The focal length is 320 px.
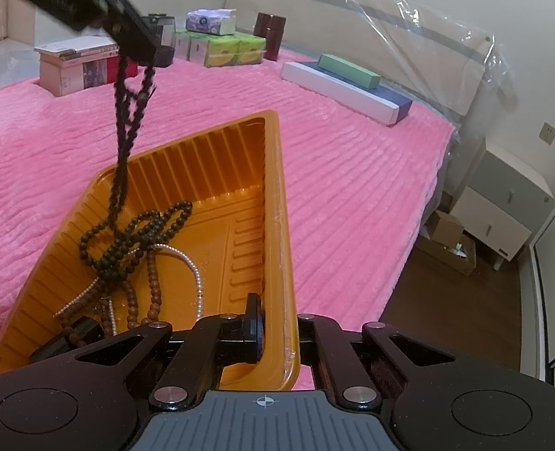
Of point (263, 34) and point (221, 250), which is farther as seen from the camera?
point (263, 34)

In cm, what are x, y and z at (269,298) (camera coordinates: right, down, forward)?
(-0.3, 2.5, 11.1)

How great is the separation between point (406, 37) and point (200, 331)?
1660 millimetres

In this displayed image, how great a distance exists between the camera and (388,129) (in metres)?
0.77

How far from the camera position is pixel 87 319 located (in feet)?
0.66

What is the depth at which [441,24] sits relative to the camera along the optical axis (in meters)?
1.18

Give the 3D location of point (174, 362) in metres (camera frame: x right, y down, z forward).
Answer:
(-0.023, 0.031, 0.067)

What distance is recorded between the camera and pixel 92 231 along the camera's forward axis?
26.0cm

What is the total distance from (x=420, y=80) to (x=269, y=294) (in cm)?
158.9

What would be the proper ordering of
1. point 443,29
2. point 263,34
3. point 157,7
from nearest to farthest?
point 263,34
point 443,29
point 157,7

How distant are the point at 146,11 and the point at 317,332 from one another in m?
1.79

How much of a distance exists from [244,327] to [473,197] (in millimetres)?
1451

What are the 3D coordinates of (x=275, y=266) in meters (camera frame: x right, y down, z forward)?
(-0.001, 0.015, 0.122)

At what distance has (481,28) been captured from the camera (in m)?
1.10

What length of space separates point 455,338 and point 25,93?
1.47 m

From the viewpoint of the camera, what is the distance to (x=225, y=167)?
0.30 m

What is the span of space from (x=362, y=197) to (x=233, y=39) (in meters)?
0.69

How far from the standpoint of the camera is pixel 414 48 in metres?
1.29

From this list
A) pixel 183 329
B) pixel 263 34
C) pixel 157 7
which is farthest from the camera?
pixel 157 7

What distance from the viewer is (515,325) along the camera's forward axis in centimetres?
106.7

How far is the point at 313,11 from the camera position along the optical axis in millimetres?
1472

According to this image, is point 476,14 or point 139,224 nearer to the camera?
point 139,224

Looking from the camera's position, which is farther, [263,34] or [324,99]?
[263,34]
